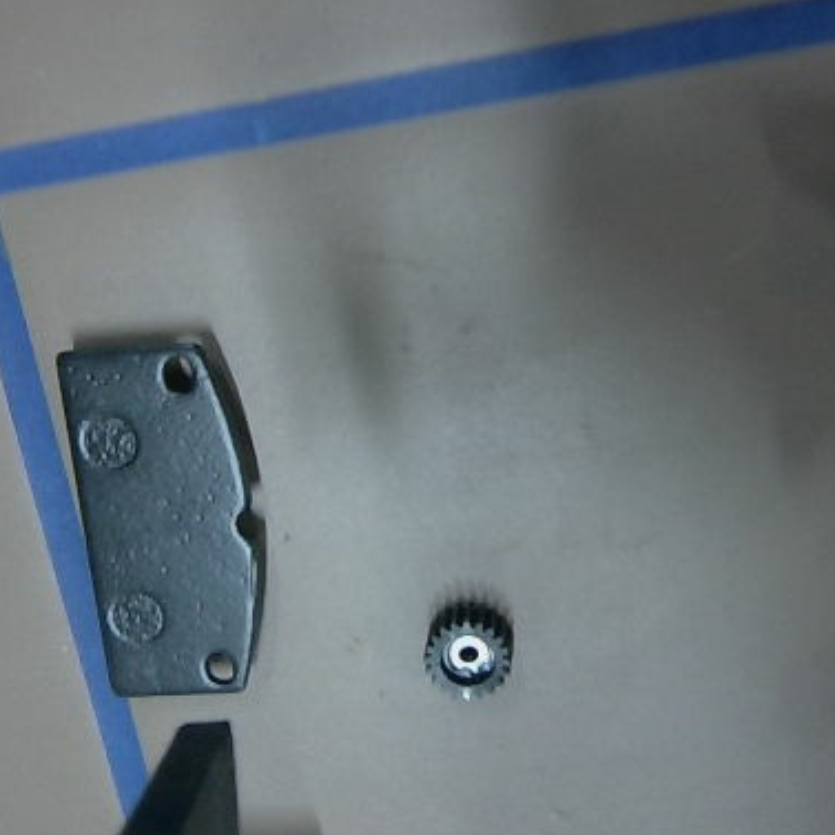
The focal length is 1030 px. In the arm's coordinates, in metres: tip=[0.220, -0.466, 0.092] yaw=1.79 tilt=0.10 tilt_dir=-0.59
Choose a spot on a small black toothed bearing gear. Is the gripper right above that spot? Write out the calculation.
Small black toothed bearing gear: pixel (468, 638)
Spot straight below the gripper: (543, 539)
Offset right in the image ≈ -0.017 m
Offset up in the image ≈ -0.023 m
Image right, in the arm's axes = (cos(yaw), sin(yaw)) = (cos(1.79), sin(1.79)) = (-0.217, 0.976)
Image up, in the arm's axes = (-sin(yaw), cos(yaw)) = (-0.976, -0.217)
Move = offset right * image right + offset up * image up = -0.017 * (-0.217, 0.976) + (-0.023) * (-0.976, -0.217) = (0.026, -0.012) m
Target = tip + move = (0.220, -0.466) + (0.026, -0.012) = (0.246, -0.478) m
Distance to move = sqrt(0.026^2 + (-0.012)^2) = 0.029 m
Lined up (within 0.02 m)? 0.029 >= 0.02, so no
